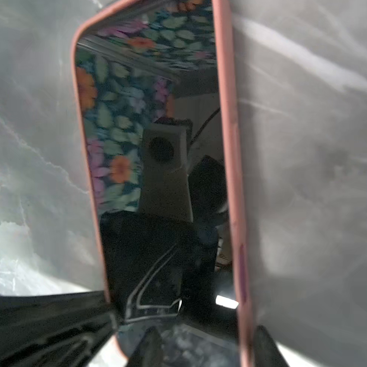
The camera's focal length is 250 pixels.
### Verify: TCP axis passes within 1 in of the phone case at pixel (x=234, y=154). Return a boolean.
False

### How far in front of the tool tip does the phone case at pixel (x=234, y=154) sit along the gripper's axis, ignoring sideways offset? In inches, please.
0.9

